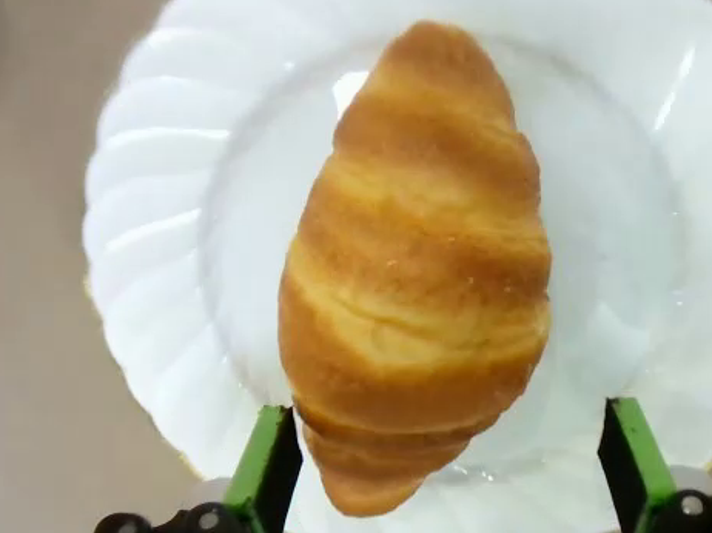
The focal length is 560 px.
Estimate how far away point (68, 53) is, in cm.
14.6
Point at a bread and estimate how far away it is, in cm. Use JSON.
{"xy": [416, 253], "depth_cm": 11.6}
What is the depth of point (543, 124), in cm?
14.0
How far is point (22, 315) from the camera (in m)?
0.183
